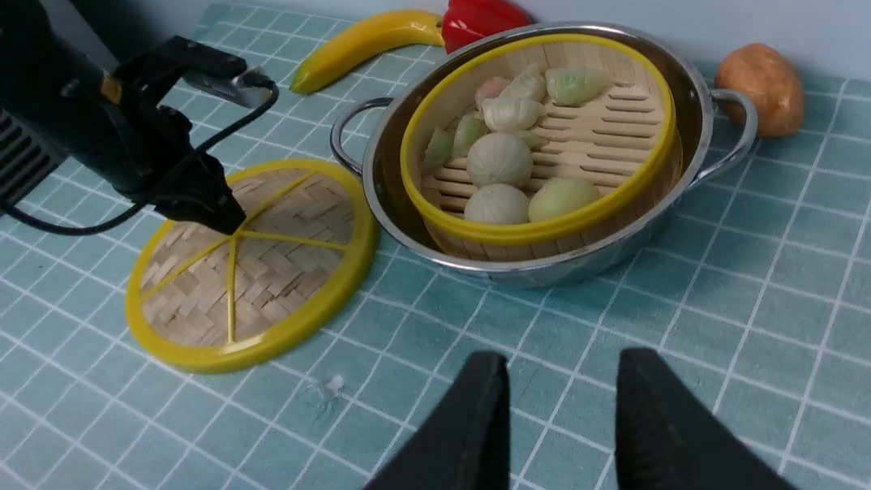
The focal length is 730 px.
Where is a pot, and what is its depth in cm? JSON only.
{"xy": [571, 266], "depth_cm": 51.1}
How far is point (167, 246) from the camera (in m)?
0.659
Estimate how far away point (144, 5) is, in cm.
111.8
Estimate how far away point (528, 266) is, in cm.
50.1
